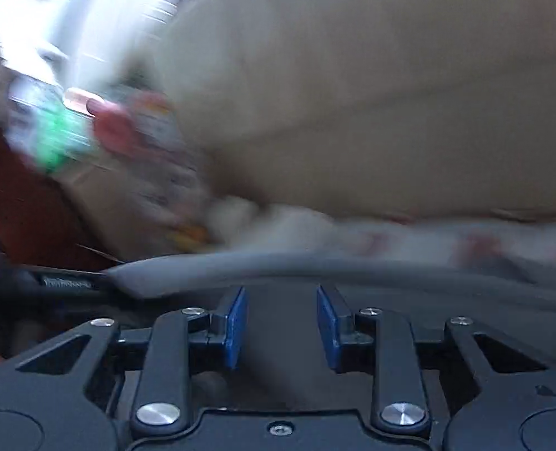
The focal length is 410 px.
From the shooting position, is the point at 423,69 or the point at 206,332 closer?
the point at 206,332

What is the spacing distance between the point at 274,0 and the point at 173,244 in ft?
1.78

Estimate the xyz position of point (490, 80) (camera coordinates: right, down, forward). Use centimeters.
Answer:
(26.5, -17.9, 44.7)

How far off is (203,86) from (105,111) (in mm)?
236

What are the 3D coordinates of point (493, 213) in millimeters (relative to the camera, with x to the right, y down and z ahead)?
(325, -16, 573)

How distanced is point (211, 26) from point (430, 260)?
60.4 centimetres

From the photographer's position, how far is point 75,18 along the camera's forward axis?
117.7cm

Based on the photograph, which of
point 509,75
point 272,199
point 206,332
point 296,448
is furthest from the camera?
point 272,199

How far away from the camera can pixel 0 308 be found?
265 mm

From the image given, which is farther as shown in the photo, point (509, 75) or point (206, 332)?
point (509, 75)

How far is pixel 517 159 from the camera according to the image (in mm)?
490

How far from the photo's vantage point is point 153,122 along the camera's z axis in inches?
29.24

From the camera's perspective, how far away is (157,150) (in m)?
0.81

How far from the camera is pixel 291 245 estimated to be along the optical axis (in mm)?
705

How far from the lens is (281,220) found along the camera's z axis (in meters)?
0.76

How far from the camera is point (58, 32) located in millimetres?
1182

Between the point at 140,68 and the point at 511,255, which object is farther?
the point at 140,68

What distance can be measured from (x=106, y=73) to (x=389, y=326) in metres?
1.38

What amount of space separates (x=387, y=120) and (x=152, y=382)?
23.47 inches

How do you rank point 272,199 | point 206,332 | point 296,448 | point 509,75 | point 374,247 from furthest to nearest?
point 272,199 → point 374,247 → point 509,75 → point 206,332 → point 296,448

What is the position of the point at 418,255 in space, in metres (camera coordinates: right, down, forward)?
(0.212, 0.046, 0.605)

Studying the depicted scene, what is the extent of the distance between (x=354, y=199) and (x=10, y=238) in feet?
2.21

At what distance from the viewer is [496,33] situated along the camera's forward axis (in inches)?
15.79
